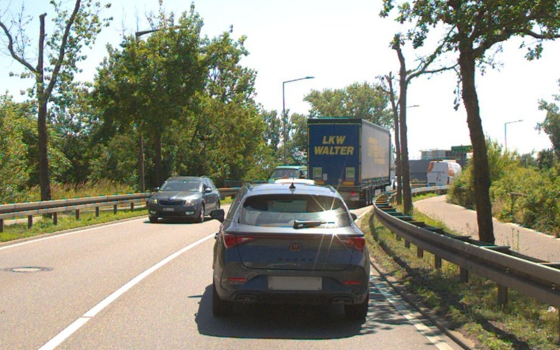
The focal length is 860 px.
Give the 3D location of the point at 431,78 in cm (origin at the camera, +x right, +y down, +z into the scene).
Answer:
(426, -258, 2465)

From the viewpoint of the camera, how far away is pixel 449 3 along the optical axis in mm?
13346

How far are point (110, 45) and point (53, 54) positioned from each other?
11.5 metres

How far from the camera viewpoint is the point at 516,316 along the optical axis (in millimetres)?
9022

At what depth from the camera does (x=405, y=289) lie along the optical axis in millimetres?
11827

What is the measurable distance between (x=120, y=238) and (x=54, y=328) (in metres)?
12.0

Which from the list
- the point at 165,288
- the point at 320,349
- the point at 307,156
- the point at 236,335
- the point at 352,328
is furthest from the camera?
the point at 307,156

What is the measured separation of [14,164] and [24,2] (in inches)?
641

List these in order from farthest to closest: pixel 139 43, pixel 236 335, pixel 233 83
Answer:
pixel 233 83, pixel 139 43, pixel 236 335

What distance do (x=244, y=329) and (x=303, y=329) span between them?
608mm

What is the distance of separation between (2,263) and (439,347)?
9065 mm

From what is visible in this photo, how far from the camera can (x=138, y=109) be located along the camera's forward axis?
36.1 m

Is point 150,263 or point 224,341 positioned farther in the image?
point 150,263

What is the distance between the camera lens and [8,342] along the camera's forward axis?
7905mm

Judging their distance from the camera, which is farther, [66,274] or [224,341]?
[66,274]

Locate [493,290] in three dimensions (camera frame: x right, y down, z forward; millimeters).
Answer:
(2688, 1394, 11107)

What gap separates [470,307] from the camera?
9.54 meters

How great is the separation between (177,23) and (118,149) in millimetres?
17292

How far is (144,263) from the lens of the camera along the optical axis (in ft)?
49.2

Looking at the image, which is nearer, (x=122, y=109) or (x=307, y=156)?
(x=122, y=109)

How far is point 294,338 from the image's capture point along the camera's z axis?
8.33 metres

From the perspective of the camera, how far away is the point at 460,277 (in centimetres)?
1219

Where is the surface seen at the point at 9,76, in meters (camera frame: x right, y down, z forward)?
(-7.81, -2.70, 24.57)
